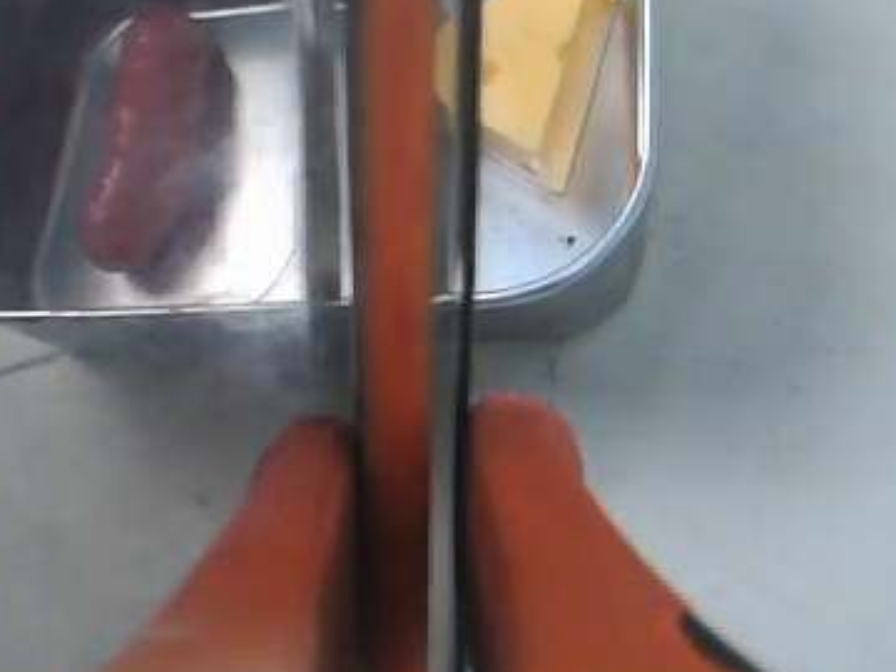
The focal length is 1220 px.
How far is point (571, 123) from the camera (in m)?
0.33
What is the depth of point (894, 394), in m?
0.30
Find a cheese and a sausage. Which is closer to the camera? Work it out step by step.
Cheese: at (543, 38), depth ~ 33.2 cm
Sausage: at (155, 187), depth ~ 38.0 cm
Depths: 33.2 < 38.0
Closer to the camera: cheese
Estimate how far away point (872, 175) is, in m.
0.32
